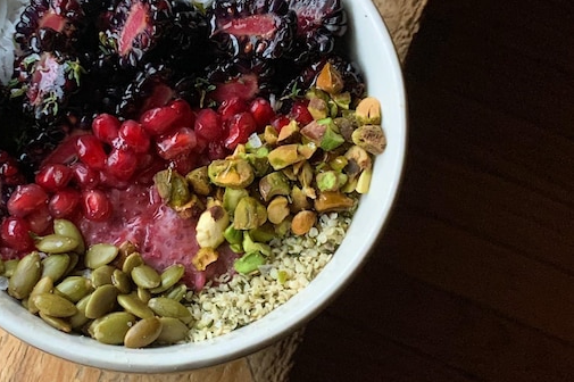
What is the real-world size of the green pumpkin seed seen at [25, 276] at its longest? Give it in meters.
0.014 m
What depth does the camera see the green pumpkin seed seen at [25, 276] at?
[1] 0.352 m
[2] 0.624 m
1
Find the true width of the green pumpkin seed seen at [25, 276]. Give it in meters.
0.007 m
